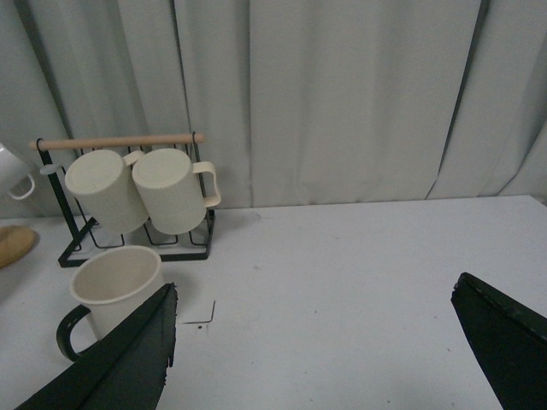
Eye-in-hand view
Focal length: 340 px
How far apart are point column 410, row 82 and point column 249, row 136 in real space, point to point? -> 25.9 cm
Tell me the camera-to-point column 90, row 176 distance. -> 41.9 cm
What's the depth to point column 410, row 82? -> 50.9 cm
